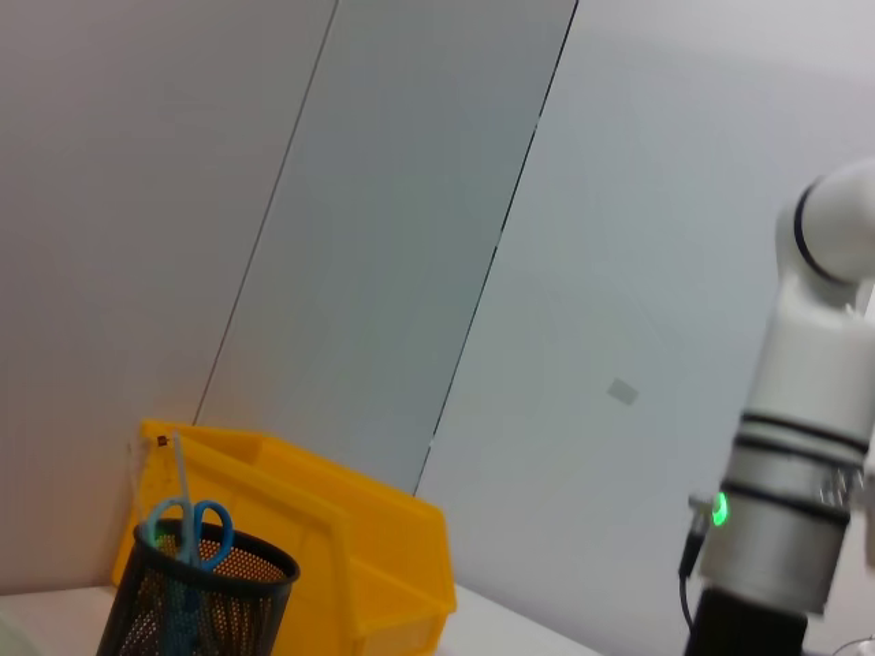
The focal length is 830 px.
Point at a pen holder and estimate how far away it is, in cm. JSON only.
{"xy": [193, 595], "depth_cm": 37.2}
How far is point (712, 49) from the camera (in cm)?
93.4
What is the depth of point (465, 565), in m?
0.959
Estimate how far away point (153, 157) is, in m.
0.549
